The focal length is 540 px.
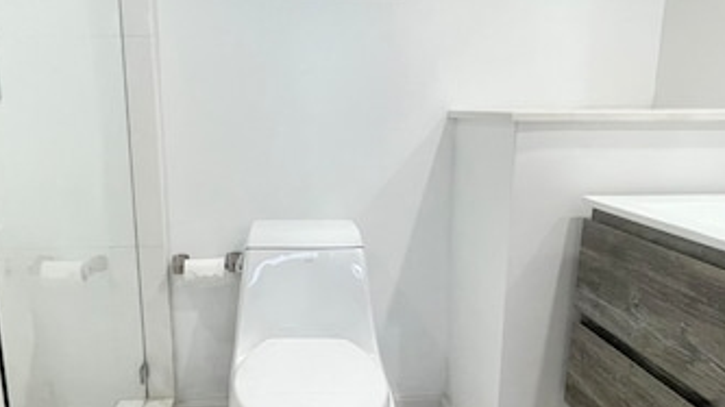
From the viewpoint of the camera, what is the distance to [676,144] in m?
1.44

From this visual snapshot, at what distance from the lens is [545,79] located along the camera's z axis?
1.81 metres

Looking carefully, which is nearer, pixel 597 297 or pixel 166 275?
pixel 597 297

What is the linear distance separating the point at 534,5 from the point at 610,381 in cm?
113

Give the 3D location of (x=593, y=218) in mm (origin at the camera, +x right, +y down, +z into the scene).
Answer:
(553, 41, 1403)

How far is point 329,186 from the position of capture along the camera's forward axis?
175 cm

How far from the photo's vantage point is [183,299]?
1731 millimetres

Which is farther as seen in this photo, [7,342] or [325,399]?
[325,399]

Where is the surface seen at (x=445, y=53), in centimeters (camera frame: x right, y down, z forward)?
(24, -46, 174)

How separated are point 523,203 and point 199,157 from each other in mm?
959

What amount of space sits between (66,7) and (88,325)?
29.6 inches

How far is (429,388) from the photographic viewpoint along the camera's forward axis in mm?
1927

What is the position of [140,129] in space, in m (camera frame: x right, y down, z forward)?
(-0.68, -0.22, 1.57)

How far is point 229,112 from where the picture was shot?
5.42 ft

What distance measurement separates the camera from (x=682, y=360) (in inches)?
42.4

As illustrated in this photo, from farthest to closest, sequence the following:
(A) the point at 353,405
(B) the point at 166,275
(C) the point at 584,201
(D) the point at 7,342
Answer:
(B) the point at 166,275
(C) the point at 584,201
(A) the point at 353,405
(D) the point at 7,342

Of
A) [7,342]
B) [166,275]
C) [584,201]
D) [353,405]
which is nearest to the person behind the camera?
[7,342]

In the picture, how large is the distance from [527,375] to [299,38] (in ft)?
3.82

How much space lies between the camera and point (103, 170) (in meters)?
1.37

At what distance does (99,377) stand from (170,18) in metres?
1.05

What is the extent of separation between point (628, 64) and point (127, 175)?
5.27 feet

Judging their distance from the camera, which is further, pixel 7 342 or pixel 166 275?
pixel 166 275

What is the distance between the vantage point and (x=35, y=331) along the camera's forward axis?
951mm
